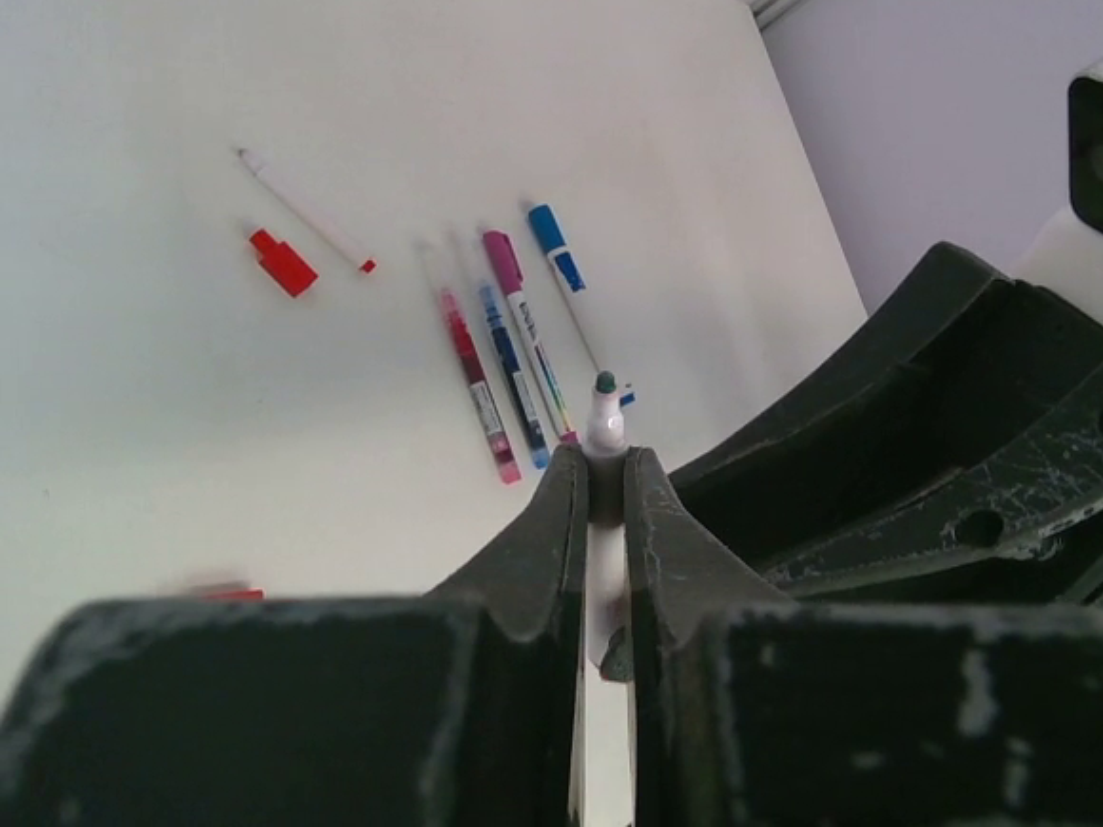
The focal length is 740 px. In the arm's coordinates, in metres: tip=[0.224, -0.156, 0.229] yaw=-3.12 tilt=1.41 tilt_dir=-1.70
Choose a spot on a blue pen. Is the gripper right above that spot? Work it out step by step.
Blue pen: pixel (497, 327)
Going straight down, the gripper lands at: (233, 611)
Gap right in the picture ≈ 0.109 m
Gap up in the picture ≈ 0.173 m
Picture right, in the arm's axes = (cos(yaw), sin(yaw)) = (cos(-3.12), sin(-3.12)) = (-1.000, -0.022)
Picture up, in the arm's axes = (-sin(yaw), cos(yaw)) = (0.022, -1.000)
Move = gap right · picture right + gap up · picture up = 0.109 · (-1.000, -0.022) + 0.173 · (0.022, -1.000) = (-0.105, -0.175) m
Target = tip + move = (0.224, -0.156) + (-0.105, -0.175) = (0.119, -0.331) m
Distance to move = √((-0.105)² + (-0.175)²) = 0.204 m
Lined up (within 0.02 m)? 0.204 ≥ 0.02, so no
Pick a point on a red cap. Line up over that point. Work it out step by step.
Red cap: pixel (280, 261)
Going straight down, the gripper lands at: (233, 611)
Gap right in the picture ≈ -0.017 m, ignoring height (the point only appears right of the landing spot because of the viewpoint)
Gap up in the picture ≈ 0.159 m
Picture right, in the arm's axes = (cos(yaw), sin(yaw)) = (cos(-3.12), sin(-3.12)) = (-1.000, -0.022)
Picture up, in the arm's axes = (-sin(yaw), cos(yaw)) = (0.022, -1.000)
Move = gap right · picture right + gap up · picture up = -0.017 · (-1.000, -0.022) + 0.159 · (0.022, -1.000) = (0.020, -0.159) m
Target = tip + move = (0.224, -0.156) + (0.020, -0.159) = (0.244, -0.315) m
Distance to move = √(0.020² + (-0.159)²) = 0.160 m
Already lined up (within 0.02 m)? 0.160 ≥ 0.02, so no
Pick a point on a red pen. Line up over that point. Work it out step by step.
Red pen: pixel (449, 308)
Going straight down, the gripper lands at: (233, 611)
Gap right in the picture ≈ 0.078 m
Gap up in the picture ≈ 0.174 m
Picture right, in the arm's axes = (cos(yaw), sin(yaw)) = (cos(-3.12), sin(-3.12)) = (-1.000, -0.022)
Picture up, in the arm's axes = (-sin(yaw), cos(yaw)) = (0.022, -1.000)
Move = gap right · picture right + gap up · picture up = 0.078 · (-1.000, -0.022) + 0.174 · (0.022, -1.000) = (-0.074, -0.176) m
Target = tip + move = (0.224, -0.156) + (-0.074, -0.176) = (0.150, -0.332) m
Distance to move = √((-0.074)² + (-0.176)²) = 0.191 m
Already lined up (within 0.02 m)? 0.191 ≥ 0.02, so no
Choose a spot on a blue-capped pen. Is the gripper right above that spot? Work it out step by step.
Blue-capped pen: pixel (542, 219)
Going straight down, the gripper lands at: (233, 611)
Gap right in the picture ≈ 0.134 m
Gap up in the picture ≈ 0.264 m
Picture right, in the arm's axes = (cos(yaw), sin(yaw)) = (cos(-3.12), sin(-3.12)) = (-1.000, -0.022)
Picture up, in the arm's axes = (-sin(yaw), cos(yaw)) = (0.022, -1.000)
Move = gap right · picture right + gap up · picture up = 0.134 · (-1.000, -0.022) + 0.264 · (0.022, -1.000) = (-0.128, -0.267) m
Target = tip + move = (0.224, -0.156) + (-0.128, -0.267) = (0.096, -0.423) m
Distance to move = √((-0.128)² + (-0.267)²) = 0.296 m
Lined up (within 0.02 m)? 0.296 ≥ 0.02, so no
